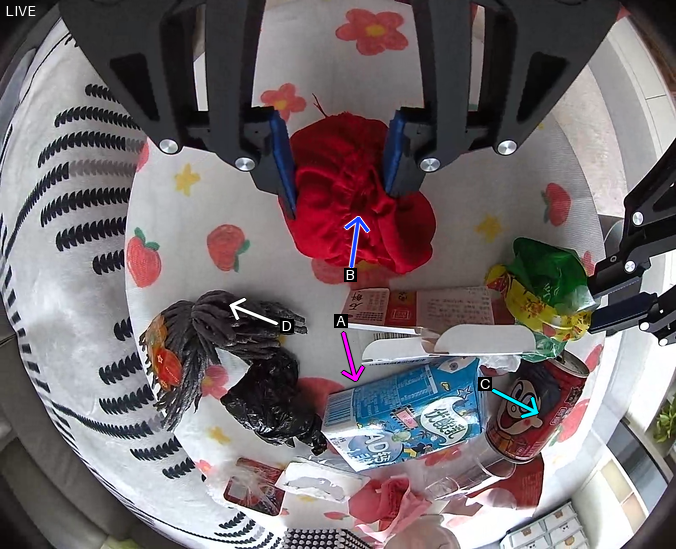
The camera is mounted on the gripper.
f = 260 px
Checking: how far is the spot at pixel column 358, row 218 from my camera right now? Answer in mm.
108

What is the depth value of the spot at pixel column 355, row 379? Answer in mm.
192

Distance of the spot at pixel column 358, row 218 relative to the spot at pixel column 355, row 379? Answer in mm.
134

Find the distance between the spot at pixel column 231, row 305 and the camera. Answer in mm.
137

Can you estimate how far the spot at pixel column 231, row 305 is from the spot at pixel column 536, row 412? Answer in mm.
223

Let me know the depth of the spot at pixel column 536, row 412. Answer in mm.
130

